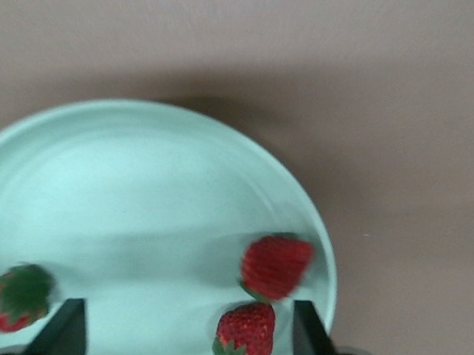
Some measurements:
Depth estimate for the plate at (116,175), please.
20.4 cm or so.

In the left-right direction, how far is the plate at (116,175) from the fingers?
Roughly 3.9 cm to the left.

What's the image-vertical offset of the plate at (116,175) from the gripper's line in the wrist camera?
Approximately 5.0 cm up.

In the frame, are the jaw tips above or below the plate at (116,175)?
The jaw tips appear below the plate at (116,175) in the frame.

